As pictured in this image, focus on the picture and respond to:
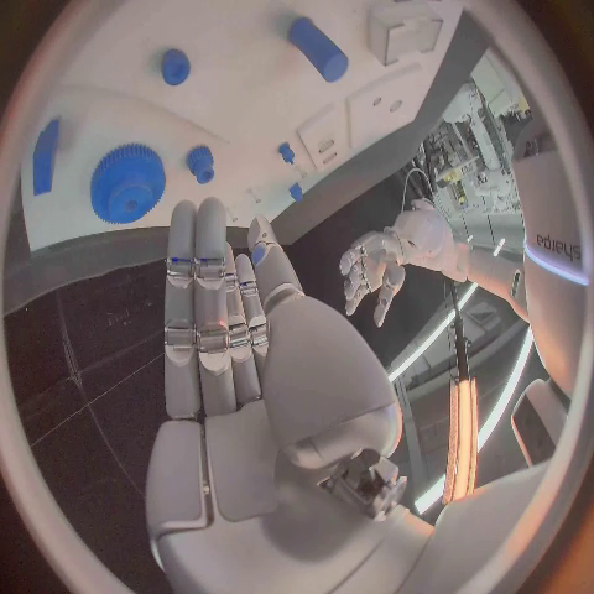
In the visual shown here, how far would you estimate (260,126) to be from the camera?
0.123m

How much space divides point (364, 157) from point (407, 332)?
1281 mm

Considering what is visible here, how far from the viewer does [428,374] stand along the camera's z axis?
2.332m

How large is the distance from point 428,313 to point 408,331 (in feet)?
0.850

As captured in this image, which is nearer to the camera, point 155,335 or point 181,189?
point 181,189

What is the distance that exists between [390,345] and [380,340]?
0.122 meters

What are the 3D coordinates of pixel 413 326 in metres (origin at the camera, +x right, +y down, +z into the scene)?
(1.030, 0.199, 1.175)

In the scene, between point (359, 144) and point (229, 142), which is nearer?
point (229, 142)

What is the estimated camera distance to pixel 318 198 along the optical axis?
41.8 cm

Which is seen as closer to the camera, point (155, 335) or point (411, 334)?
point (155, 335)

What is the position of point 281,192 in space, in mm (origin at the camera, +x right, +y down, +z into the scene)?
(-18, -150, 278)

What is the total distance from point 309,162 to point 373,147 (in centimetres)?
16.2

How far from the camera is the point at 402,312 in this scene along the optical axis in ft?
3.713

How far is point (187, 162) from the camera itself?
0.110 meters

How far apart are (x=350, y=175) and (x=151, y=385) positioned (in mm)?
872

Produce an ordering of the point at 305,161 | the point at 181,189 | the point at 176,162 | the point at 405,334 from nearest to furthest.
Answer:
the point at 176,162 → the point at 181,189 → the point at 305,161 → the point at 405,334

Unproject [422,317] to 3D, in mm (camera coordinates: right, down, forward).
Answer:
(1131, 144, 1176)

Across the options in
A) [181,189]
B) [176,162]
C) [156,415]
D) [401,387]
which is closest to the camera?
[176,162]

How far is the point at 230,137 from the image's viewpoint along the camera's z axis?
0.116 metres

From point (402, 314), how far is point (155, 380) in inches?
61.10

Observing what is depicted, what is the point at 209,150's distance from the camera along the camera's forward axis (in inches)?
4.52

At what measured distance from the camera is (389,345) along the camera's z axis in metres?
1.159

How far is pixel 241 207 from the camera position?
9.53 inches
